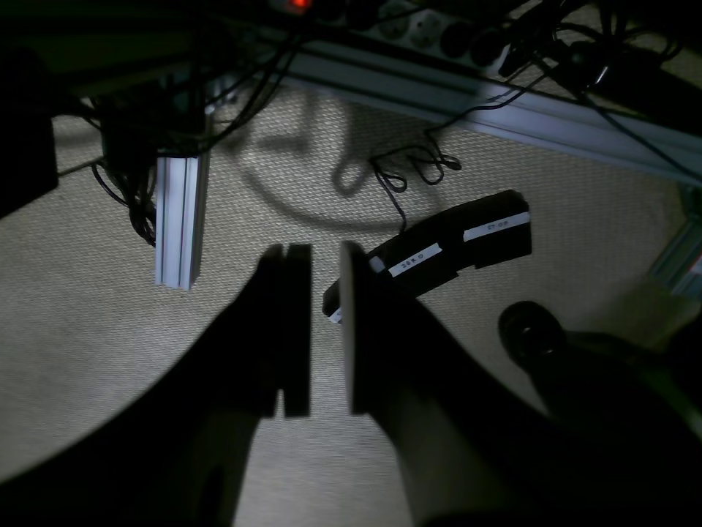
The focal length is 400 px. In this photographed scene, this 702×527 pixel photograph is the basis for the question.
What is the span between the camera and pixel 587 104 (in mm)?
523

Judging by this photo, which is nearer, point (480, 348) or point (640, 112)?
point (640, 112)

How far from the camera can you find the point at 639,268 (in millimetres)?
698

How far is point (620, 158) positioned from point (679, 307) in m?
0.355

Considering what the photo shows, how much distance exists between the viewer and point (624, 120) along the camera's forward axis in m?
0.528

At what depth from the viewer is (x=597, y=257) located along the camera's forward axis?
0.682m

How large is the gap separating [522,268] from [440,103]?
1.057 feet

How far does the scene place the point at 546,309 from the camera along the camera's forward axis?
29.21 inches

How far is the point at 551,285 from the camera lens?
0.709m

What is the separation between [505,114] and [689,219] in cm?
36.0

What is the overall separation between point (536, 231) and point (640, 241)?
0.169 metres

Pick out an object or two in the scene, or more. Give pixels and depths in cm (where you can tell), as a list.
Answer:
- chair castor (530, 332): 72.1 cm
- aluminium post (179, 220)
- black labelled box (461, 241): 62.0 cm

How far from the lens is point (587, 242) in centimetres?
66.8

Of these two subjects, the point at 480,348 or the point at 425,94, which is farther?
the point at 480,348

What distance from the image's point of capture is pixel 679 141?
0.541 metres

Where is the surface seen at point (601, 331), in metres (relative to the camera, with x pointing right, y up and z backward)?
(0.458, -0.126, -0.769)

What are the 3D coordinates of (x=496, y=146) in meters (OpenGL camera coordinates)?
(0.206, 0.168, -0.588)
